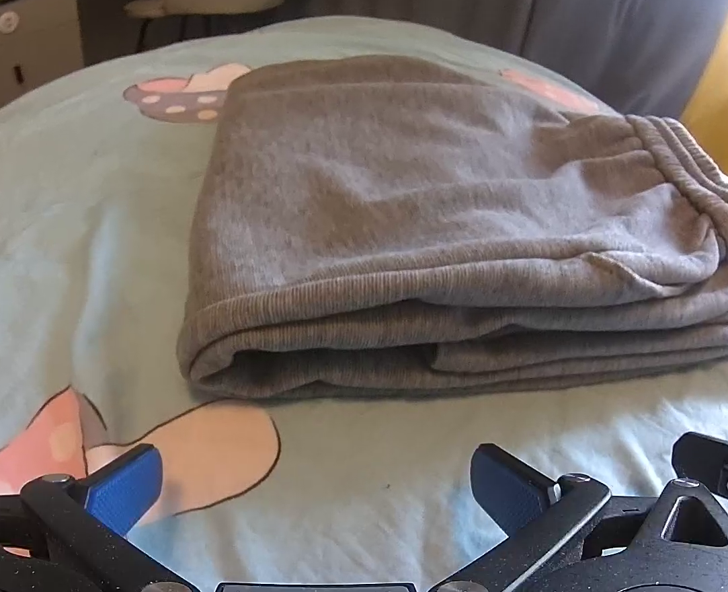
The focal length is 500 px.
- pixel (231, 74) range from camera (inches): 17.2
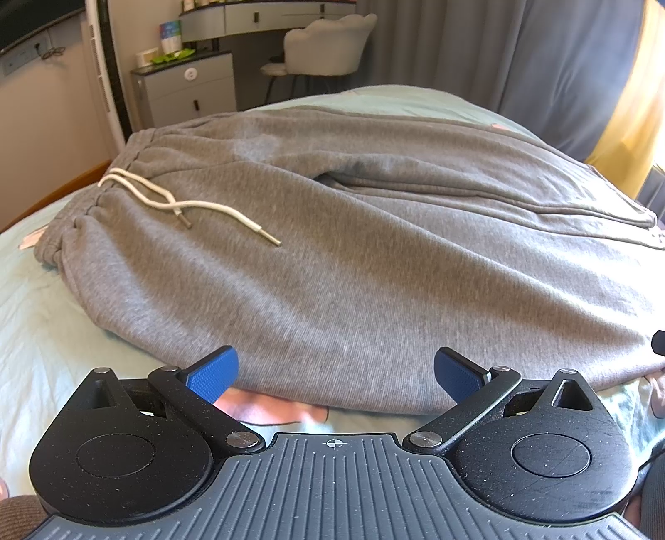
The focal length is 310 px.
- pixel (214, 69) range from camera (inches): 42.7
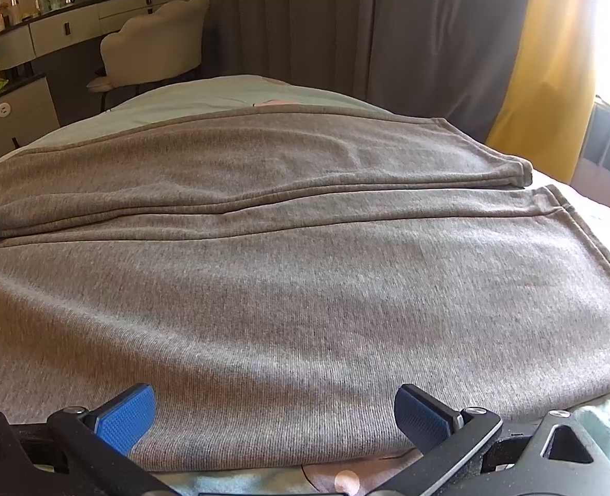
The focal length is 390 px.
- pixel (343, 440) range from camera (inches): 7.3
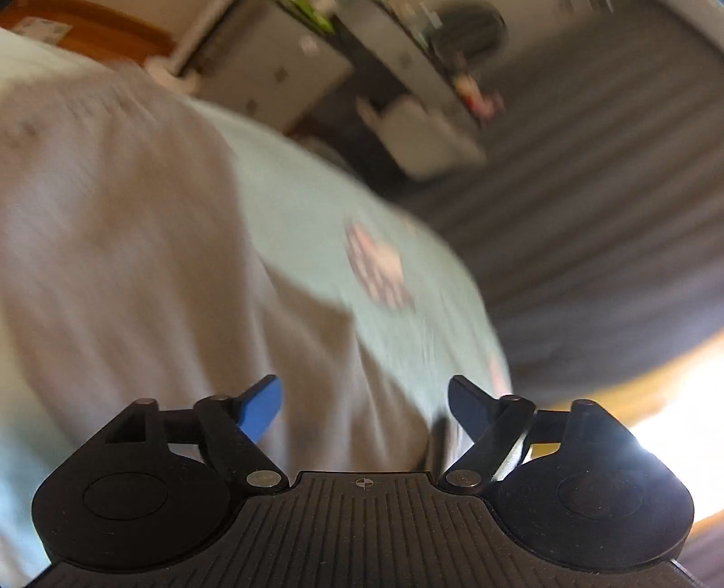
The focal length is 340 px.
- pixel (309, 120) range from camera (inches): 55.8
